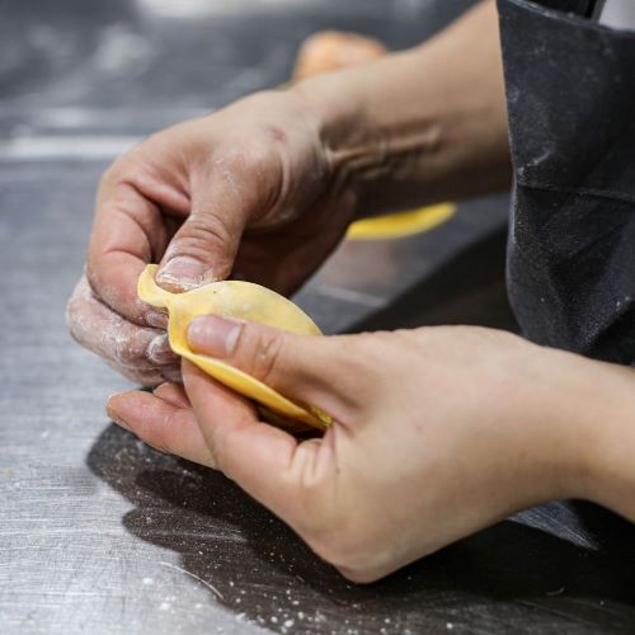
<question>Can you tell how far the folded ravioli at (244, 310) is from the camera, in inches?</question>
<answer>15.3 inches from the camera.</answer>
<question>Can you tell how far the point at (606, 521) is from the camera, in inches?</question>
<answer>16.1 inches from the camera.</answer>
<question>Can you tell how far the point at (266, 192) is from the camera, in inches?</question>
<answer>18.1 inches from the camera.</answer>
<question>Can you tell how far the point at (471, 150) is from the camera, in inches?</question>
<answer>21.4 inches from the camera.</answer>
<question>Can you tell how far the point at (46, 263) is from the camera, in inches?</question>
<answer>22.4 inches from the camera.</answer>
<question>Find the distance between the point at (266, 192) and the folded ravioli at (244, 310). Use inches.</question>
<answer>About 3.2 inches.</answer>
